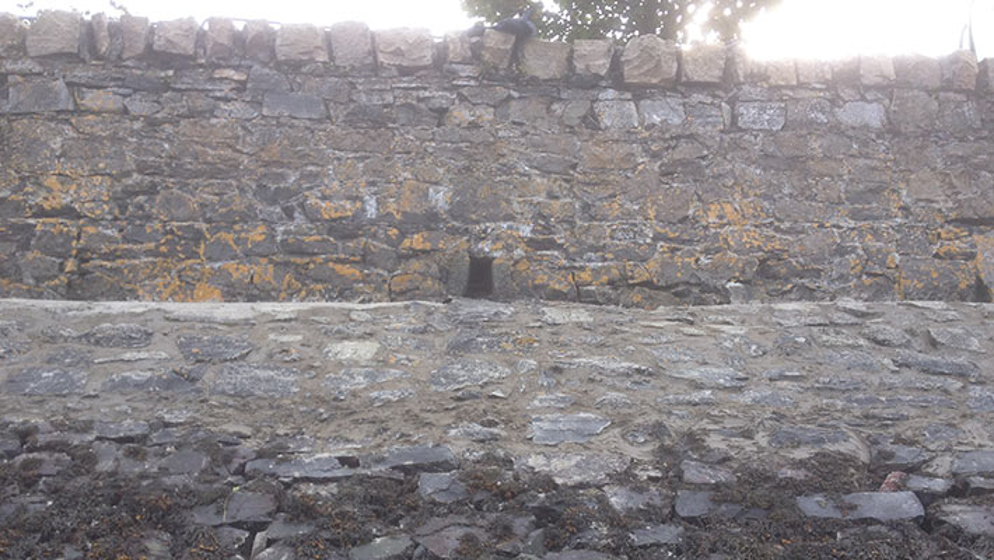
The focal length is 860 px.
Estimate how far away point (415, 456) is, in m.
2.965
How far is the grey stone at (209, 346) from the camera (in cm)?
365.0
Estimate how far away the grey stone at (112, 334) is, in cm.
366.8
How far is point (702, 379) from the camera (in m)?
3.678
